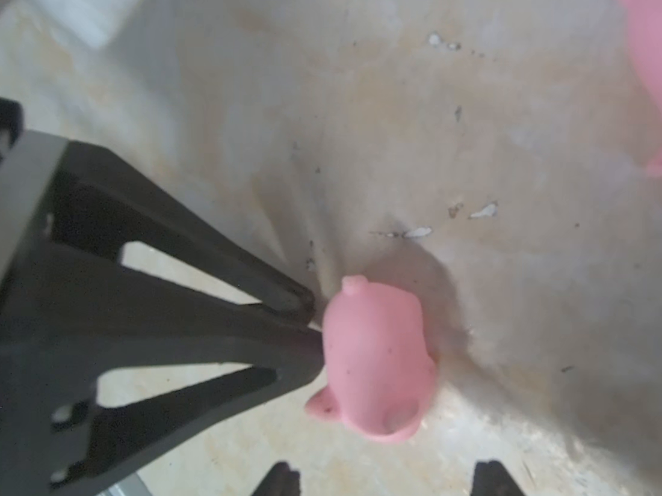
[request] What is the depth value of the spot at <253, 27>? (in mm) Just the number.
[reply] 148
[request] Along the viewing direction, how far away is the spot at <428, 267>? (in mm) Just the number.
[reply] 122
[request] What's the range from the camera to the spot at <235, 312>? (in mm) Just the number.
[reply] 107
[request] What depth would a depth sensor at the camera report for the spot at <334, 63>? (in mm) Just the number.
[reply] 131
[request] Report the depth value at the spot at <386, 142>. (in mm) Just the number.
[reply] 124
